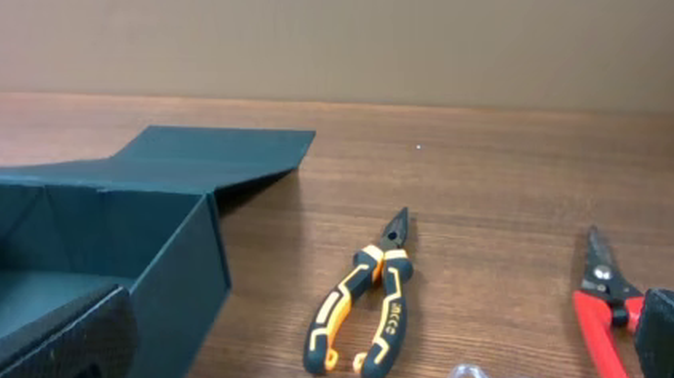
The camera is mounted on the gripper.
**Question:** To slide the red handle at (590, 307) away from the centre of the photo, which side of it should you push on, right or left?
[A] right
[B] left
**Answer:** B

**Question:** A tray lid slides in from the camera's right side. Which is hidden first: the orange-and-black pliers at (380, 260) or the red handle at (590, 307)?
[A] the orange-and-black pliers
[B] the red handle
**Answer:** B

